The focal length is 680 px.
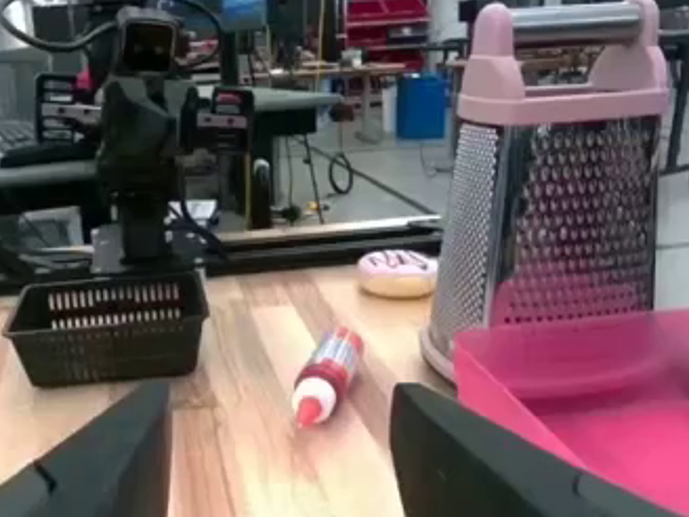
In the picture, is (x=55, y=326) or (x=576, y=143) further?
(x=55, y=326)

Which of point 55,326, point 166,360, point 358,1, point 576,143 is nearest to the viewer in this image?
point 576,143

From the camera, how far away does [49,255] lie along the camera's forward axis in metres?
0.76

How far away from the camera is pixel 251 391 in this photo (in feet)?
1.65

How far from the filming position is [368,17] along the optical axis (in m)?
5.20

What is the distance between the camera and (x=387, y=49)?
523.9 centimetres

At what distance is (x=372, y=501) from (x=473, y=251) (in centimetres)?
18.2

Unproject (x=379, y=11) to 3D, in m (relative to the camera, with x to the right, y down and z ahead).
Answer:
(0.225, -1.809, 5.219)

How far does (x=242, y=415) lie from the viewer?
1.542 feet

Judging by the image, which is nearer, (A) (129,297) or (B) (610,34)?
(B) (610,34)

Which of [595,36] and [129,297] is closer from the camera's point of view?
[595,36]

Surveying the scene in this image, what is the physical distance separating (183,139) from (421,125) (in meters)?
5.01

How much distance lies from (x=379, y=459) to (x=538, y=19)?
0.946 feet

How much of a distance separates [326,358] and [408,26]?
16.904 feet

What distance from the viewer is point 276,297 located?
69.7 cm

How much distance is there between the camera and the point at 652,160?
47.2 cm

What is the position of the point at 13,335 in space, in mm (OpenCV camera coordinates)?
(-240, 55, 461)

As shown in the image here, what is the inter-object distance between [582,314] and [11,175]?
0.90 meters

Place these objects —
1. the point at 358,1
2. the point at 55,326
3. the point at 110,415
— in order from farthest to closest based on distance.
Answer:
the point at 358,1 → the point at 55,326 → the point at 110,415

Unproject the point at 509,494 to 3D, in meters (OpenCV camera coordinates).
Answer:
(0.016, 0.024, 0.072)

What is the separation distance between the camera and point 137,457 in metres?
0.08

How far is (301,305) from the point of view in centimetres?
67.1

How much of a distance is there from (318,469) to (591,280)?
0.713ft
